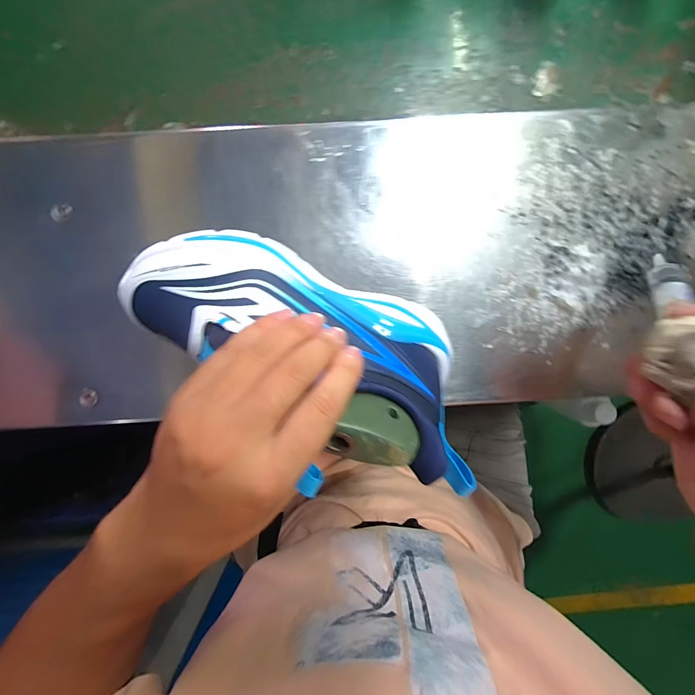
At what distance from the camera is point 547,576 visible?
107.4 cm

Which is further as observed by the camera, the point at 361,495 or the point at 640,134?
the point at 361,495

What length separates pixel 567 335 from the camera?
11.25 inches

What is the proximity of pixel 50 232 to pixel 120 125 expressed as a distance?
33.4cm

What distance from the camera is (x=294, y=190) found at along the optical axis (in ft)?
0.893

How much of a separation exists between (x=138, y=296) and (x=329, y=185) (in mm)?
165

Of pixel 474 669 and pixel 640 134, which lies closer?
pixel 474 669

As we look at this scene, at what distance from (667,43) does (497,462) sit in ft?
1.491

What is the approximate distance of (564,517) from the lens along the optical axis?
1.050 meters

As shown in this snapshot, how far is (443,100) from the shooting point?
290 mm

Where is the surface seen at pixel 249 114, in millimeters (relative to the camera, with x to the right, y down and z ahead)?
(-85, -204, 294)

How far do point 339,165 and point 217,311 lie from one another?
0.526ft

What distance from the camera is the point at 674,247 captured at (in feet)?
0.909

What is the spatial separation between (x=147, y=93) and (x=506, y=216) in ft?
1.063

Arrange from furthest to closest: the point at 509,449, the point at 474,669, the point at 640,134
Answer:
the point at 509,449 > the point at 640,134 > the point at 474,669

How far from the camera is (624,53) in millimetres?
287

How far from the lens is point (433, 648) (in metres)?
0.204

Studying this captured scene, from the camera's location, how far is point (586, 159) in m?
0.271

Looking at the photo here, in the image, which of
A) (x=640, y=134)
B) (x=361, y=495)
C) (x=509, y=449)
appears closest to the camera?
(x=640, y=134)

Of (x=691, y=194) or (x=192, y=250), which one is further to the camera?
(x=691, y=194)

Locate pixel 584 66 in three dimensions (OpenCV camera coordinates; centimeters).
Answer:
(20.3, -24.1, 28.8)

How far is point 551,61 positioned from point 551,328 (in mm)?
229

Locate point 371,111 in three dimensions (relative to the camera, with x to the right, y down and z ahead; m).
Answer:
(0.021, -0.205, 0.292)
